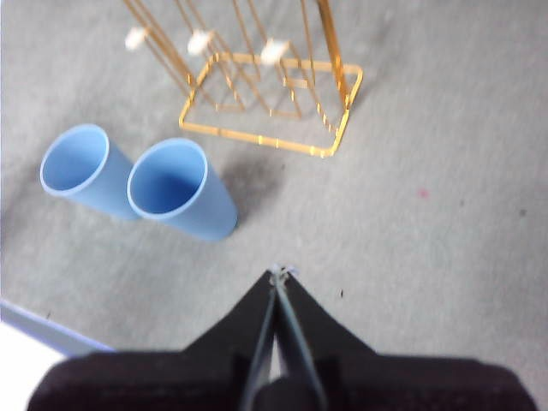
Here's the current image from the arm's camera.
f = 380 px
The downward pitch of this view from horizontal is 61°.
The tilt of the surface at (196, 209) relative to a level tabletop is 86°.
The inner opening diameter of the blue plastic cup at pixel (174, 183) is 7.7 cm.
